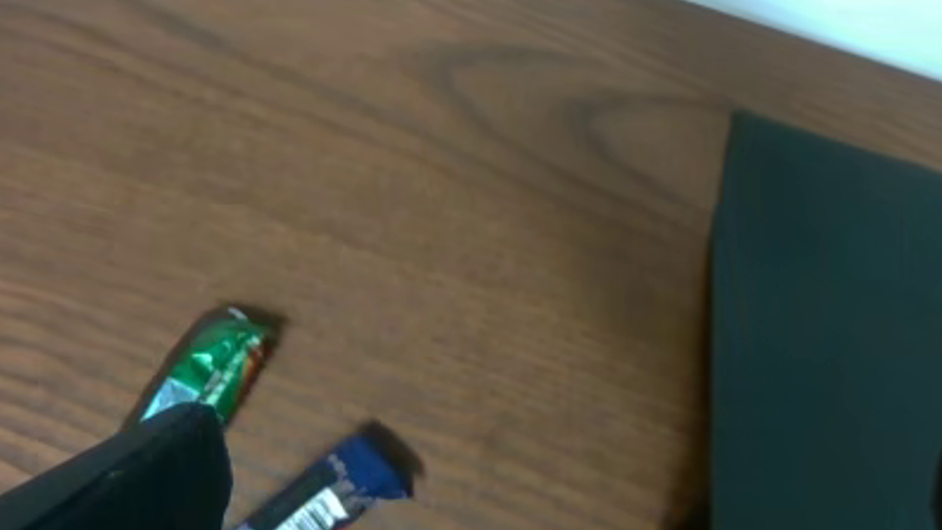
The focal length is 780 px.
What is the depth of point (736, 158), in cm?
43.7
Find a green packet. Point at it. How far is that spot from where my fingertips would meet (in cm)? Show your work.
Where the fingertips would meet: at (569, 450), depth ≈ 9.5 cm
Green packet: at (220, 355), depth ≈ 32.6 cm
Ahead = object depth - fingertip depth = 32.6 - 9.5 = 23.1 cm
Right of the fingertips ≈ -15.0 cm
Down from the fingertips ≈ 4.2 cm
Straight-line distance = √(ahead² + right² + down²) = √(23.1² + (-15.0)² + 4.2²) = 27.9 cm
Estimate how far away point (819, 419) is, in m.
0.334
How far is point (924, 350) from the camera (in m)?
0.385
